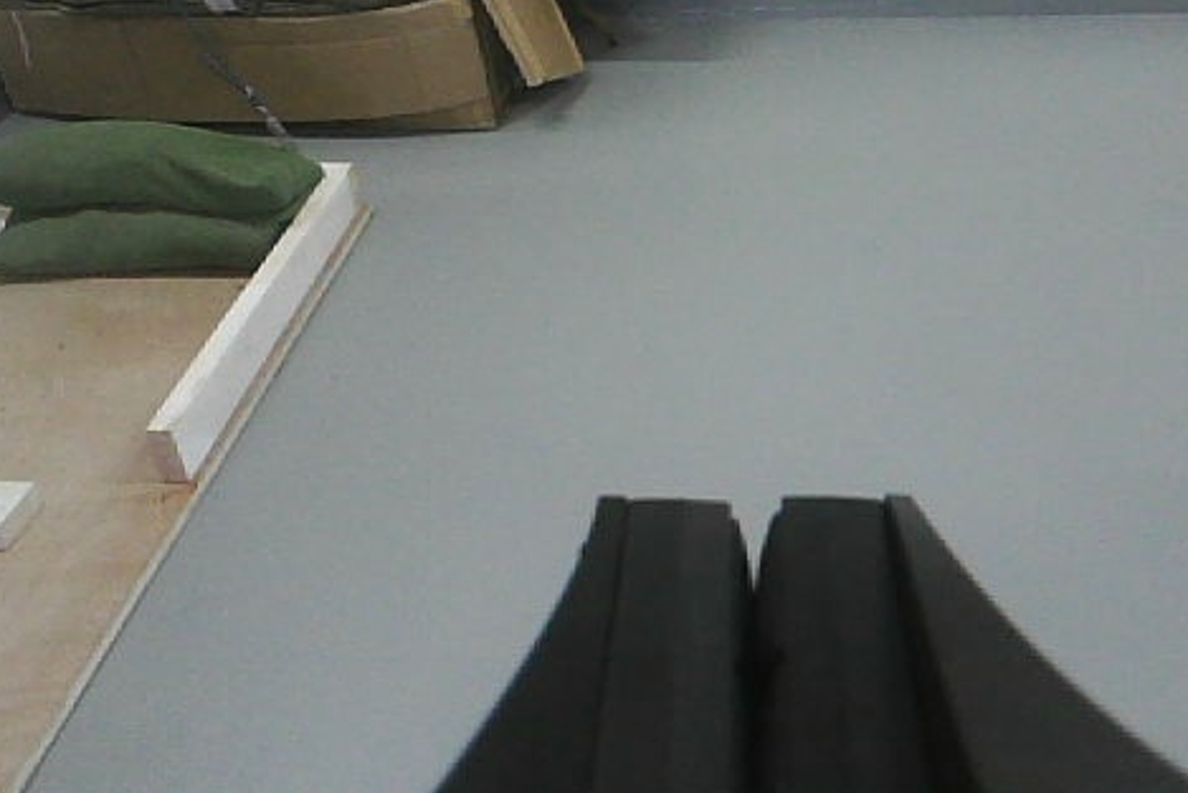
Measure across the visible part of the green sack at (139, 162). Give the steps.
Real size ≈ 12.4 cm
Opposite edges: (138, 206), (140, 123)
Size in pixels = √((140 − 138)² + (206 − 123)²) = 83 px
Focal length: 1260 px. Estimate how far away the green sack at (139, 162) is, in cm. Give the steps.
Distance = focal length × real size / size in pixels = 1260 × 12.4 / 83 = 188.2 cm
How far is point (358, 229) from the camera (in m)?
1.996
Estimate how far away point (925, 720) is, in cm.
10.4
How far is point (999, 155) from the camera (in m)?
2.167
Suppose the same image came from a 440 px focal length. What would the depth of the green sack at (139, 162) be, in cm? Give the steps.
Distance = focal length × real size / size in pixels = 440 × 12.4 / 83 = 65.7 cm
